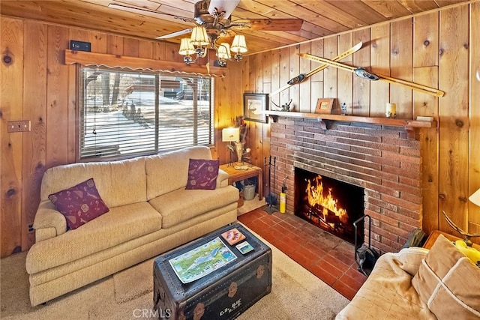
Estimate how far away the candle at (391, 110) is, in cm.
249.2
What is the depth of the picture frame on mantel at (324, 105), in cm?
315.6
